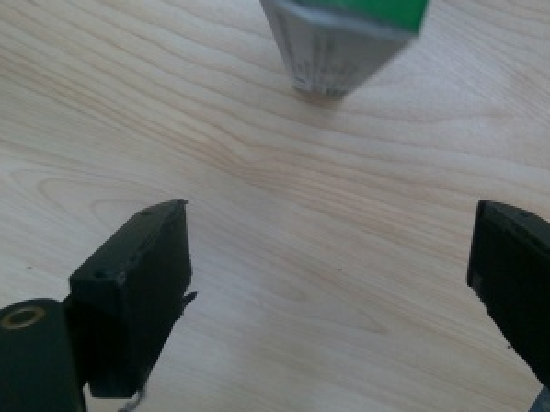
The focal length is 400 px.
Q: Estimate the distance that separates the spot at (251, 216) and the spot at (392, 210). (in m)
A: 0.075 meters
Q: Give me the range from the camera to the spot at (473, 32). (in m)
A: 0.188 meters
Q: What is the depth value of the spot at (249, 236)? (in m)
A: 0.217 meters
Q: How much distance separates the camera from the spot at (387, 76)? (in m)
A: 0.195 meters
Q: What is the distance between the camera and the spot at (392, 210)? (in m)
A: 0.209 meters
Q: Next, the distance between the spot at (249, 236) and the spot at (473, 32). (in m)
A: 0.152 meters
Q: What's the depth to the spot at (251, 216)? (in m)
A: 0.214 meters
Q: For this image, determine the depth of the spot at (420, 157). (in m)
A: 0.202 meters
